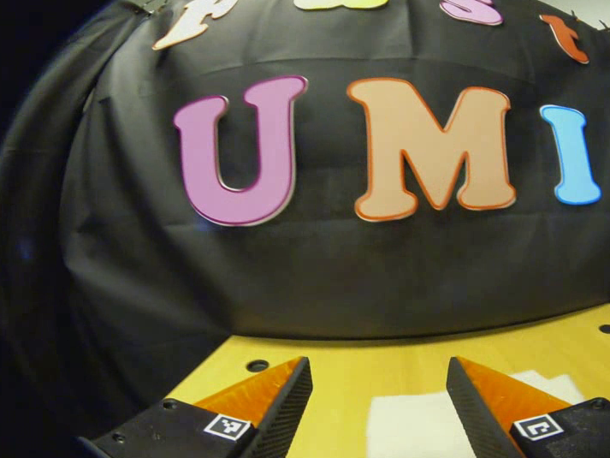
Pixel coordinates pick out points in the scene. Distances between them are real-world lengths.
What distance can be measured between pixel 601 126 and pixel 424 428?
2.714ft

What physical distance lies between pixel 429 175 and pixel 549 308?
1.578 ft

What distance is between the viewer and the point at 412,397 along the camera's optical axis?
0.336m

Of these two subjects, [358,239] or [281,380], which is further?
[358,239]

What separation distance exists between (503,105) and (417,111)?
0.189m

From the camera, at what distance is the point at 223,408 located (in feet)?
0.276

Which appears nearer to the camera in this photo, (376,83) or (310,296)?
(376,83)

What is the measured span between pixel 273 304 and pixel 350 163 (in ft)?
1.187

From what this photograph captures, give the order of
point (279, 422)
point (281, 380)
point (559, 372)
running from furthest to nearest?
point (559, 372) > point (281, 380) > point (279, 422)

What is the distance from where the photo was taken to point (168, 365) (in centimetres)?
62.5

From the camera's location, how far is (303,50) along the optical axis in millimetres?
450

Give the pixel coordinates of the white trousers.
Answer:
(416, 452)

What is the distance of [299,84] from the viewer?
17.87 inches

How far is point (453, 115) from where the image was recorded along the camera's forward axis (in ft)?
1.345

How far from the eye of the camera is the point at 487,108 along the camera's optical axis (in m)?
0.392

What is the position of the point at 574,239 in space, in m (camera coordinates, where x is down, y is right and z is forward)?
(0.017, 0.581, 0.383)

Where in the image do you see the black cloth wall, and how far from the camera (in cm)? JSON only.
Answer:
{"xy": [385, 272], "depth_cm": 49.7}

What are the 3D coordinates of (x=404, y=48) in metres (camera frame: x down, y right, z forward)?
(-0.424, 0.163, 0.418)

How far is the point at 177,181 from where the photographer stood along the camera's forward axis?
0.536 meters
